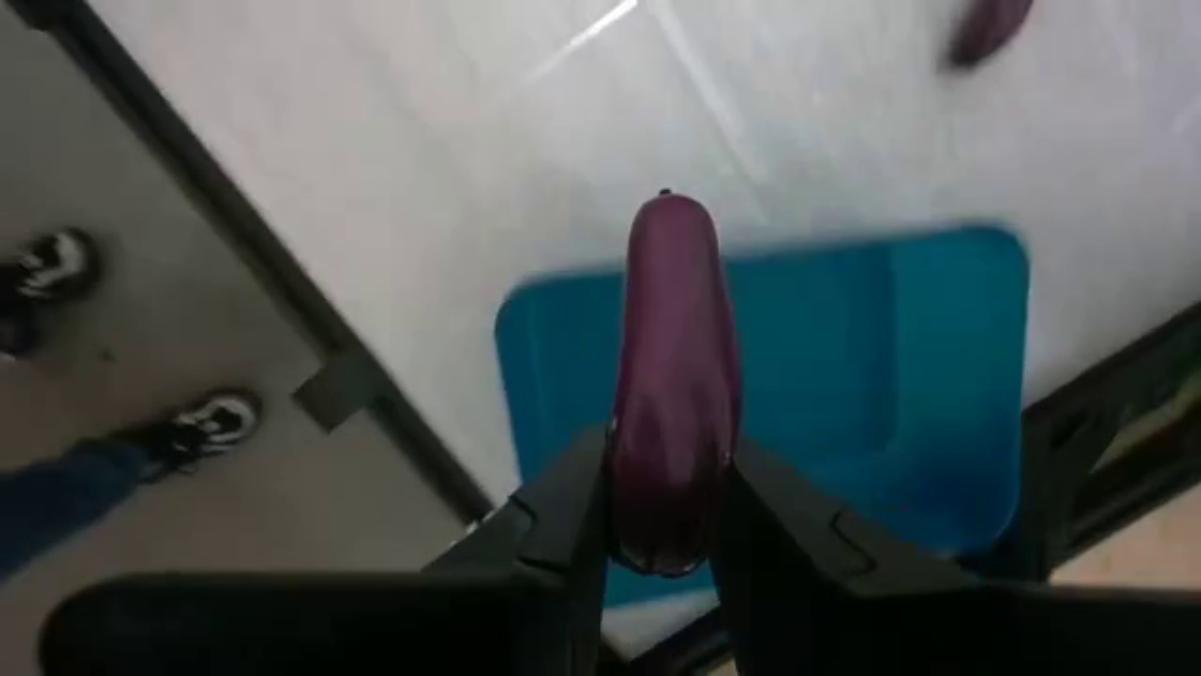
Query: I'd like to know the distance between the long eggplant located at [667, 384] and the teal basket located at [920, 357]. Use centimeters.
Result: 24.3 cm.
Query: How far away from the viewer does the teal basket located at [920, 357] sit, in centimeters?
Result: 28.8 cm.
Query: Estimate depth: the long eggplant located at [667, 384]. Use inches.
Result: 3.6 in.
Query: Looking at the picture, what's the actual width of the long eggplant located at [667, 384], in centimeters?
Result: 1.9 cm.
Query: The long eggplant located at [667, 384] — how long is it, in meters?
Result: 0.059 m.
